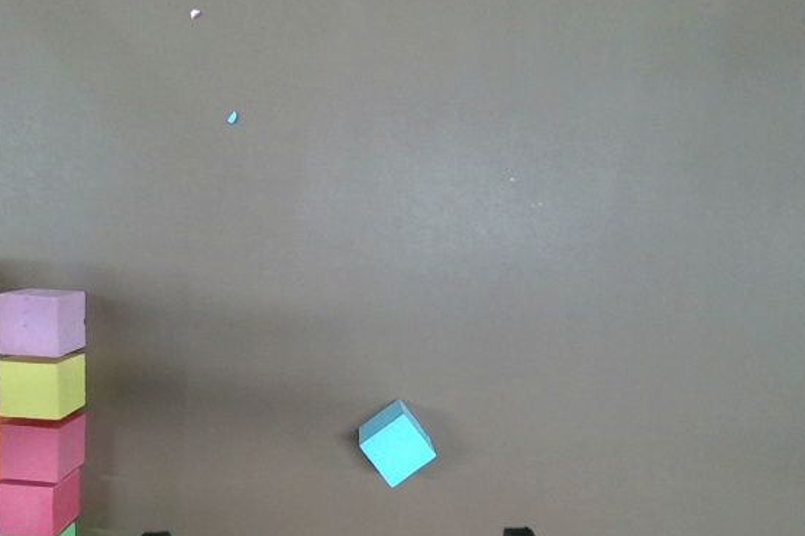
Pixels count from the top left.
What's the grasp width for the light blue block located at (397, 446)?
Probably around 7cm.
